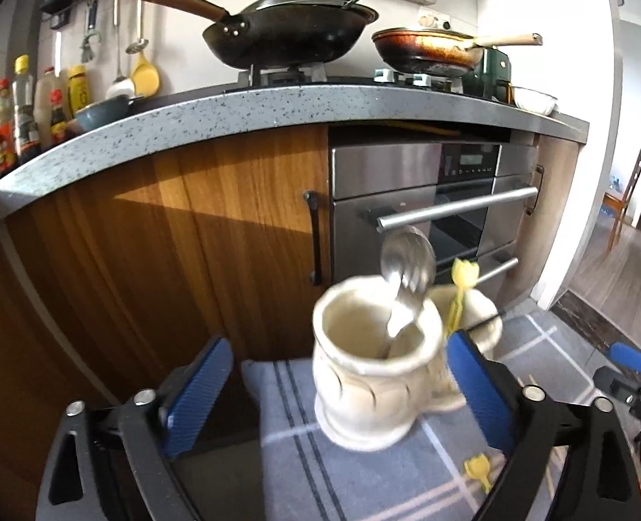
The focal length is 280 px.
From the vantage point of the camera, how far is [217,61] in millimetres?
634

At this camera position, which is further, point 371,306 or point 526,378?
point 526,378

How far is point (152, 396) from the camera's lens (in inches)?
2.68

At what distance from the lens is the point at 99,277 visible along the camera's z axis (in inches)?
11.53

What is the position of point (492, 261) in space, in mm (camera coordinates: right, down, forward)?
(470, 4, 678)

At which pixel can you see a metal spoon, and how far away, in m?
(407,268), 0.184 m

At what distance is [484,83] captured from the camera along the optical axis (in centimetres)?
80.3

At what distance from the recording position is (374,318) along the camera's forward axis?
21.1 cm

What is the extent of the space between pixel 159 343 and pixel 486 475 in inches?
18.38

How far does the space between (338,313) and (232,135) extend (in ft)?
0.751

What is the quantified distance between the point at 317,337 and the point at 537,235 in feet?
3.125

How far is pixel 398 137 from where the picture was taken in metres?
0.403

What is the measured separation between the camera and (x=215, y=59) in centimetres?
62.8

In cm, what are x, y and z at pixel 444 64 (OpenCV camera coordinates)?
(29.9, -49.1, 53.5)

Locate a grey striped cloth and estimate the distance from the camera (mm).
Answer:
(349,475), 210 mm

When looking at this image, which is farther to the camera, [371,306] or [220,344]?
[371,306]

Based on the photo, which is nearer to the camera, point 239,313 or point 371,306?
point 371,306

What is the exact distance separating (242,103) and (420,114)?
23.4 centimetres

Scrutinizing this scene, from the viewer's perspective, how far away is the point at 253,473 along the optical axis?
1.885ft
